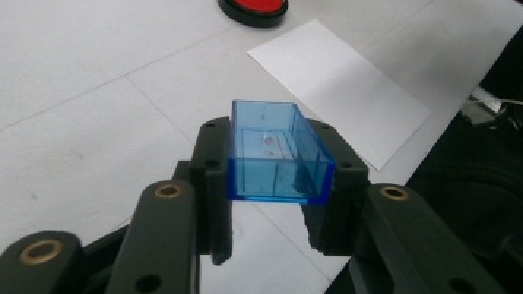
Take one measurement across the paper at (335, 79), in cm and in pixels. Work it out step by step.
True size ~ 14.7 cm
Edge pixels: (285, 33), (404, 141)
Size in the image = sqrt((404 - 285)**2 + (141 - 33)**2) = 161 px
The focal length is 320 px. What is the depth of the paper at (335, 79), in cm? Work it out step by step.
Depth = focal length * true size / size in the image = 320 * 14.7 / 161 = 29.2 cm
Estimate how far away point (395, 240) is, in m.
0.065
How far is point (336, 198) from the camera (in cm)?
8.8
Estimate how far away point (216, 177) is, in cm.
8.3
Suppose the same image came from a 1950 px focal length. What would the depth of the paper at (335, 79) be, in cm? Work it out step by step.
Depth = focal length * true size / size in the image = 1950 * 14.7 / 161 = 178.0 cm
